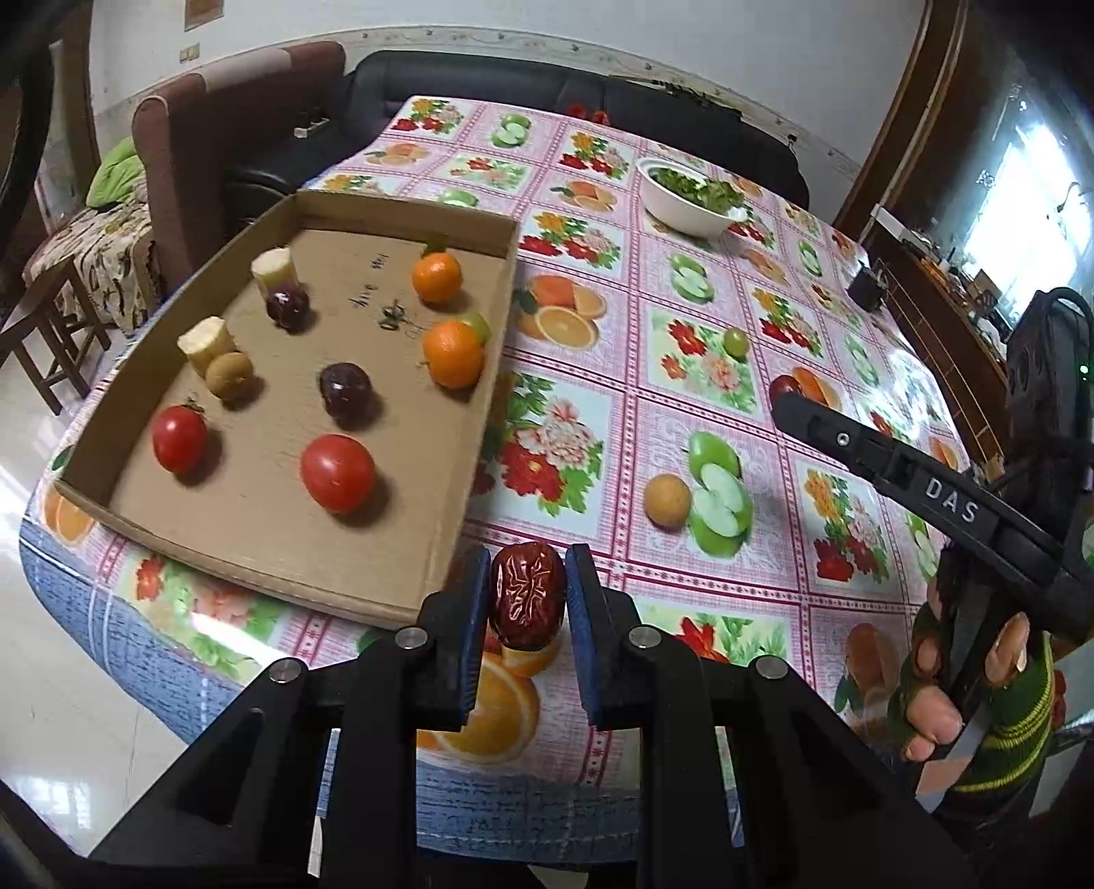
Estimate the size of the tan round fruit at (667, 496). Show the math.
Real size: about 2.7 cm
Edges: (658, 525), (675, 475)
Size in the image = sqrt((675 - 658)^2 + (525 - 475)^2) = 53 px
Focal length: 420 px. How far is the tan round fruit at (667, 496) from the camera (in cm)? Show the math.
Distance = focal length * real size / size in the image = 420 * 2.7 / 53 = 21.4 cm
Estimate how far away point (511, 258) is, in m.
0.276
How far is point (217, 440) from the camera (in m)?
0.179
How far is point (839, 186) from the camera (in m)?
1.142
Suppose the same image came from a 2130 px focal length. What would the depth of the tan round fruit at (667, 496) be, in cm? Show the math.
Distance = focal length * real size / size in the image = 2130 * 2.7 / 53 = 108.5 cm
